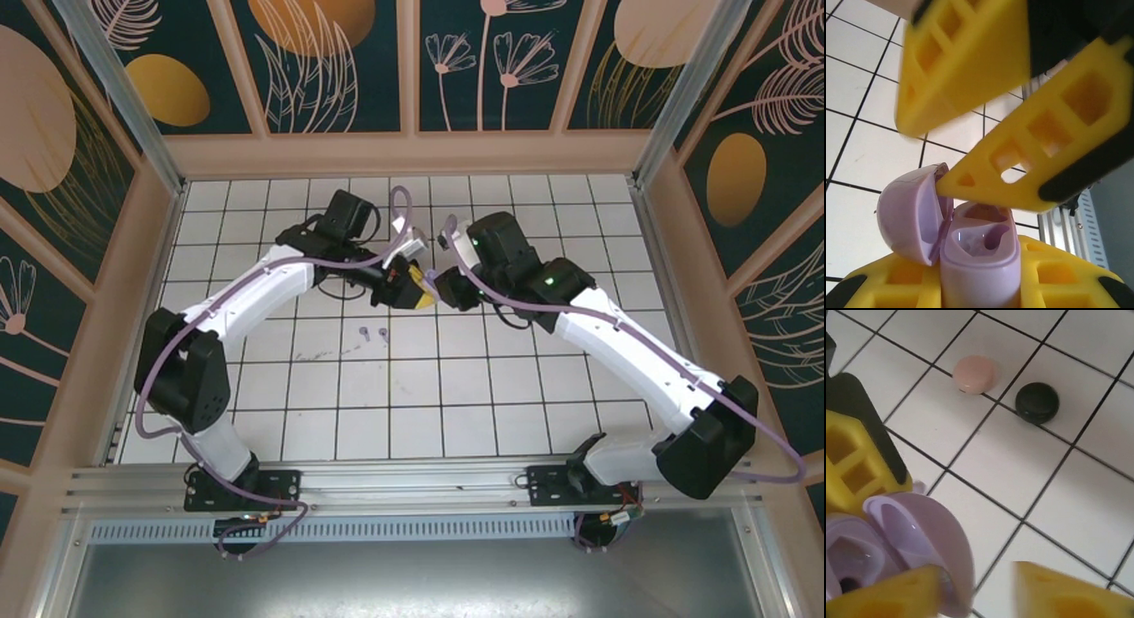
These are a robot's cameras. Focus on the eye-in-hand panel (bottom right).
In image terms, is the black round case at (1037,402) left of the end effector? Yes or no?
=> no
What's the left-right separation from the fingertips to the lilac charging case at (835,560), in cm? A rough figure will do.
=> left by 4
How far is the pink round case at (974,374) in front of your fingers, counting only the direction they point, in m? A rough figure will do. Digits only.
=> 0.30
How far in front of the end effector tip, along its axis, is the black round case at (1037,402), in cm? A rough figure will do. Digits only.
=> 27
